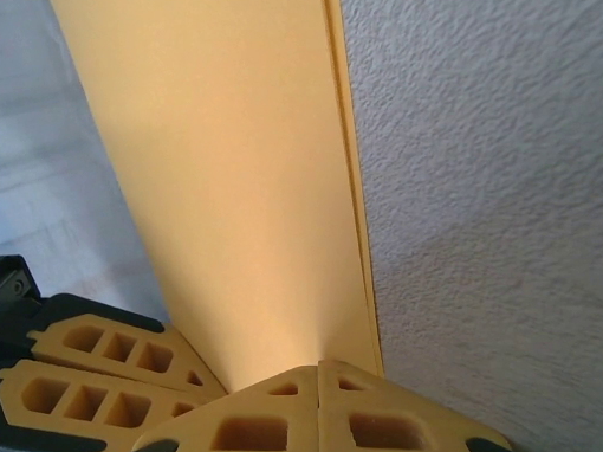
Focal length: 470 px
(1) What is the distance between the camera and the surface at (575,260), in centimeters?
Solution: 4.2 centimeters
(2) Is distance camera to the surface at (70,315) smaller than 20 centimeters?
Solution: yes
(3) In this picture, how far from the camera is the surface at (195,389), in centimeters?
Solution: 14.5 centimeters
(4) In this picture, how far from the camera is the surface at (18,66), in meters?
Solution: 0.198 meters
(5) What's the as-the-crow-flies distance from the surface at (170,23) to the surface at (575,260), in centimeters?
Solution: 7.2 centimeters
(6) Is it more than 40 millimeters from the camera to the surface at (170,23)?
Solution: yes
